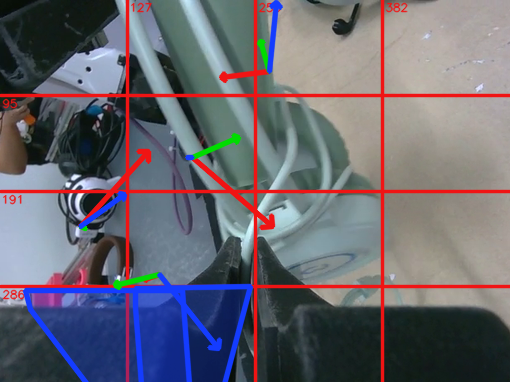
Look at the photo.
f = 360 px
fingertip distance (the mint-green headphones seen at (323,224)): 4.2 centimetres
